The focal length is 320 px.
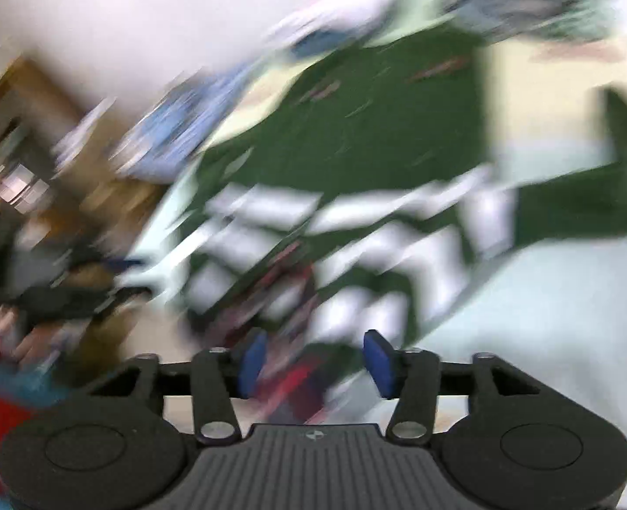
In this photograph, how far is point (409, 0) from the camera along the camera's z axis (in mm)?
532

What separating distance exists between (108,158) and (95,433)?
1552mm

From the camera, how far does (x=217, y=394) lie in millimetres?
69

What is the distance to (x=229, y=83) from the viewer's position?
826mm

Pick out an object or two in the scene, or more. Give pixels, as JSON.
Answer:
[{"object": "plaid garment", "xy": [290, 374]}]

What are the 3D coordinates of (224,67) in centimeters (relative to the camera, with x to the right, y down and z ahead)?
(-32.8, -69.3, 102.8)

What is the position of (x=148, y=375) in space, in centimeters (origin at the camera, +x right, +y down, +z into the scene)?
(-4.4, 3.2, 7.4)

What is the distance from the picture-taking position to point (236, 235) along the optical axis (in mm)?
378

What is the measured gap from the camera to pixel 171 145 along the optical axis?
31.77 inches

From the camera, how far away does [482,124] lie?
269 millimetres

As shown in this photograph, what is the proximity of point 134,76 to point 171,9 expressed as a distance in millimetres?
566

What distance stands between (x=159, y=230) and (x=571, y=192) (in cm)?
57.3

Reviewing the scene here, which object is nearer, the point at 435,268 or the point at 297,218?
the point at 435,268

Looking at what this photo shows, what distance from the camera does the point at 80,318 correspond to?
8.60 inches

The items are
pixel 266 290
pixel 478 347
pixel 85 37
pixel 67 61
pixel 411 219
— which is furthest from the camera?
pixel 67 61

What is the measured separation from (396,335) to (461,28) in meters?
0.470

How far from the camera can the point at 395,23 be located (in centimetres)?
49.8
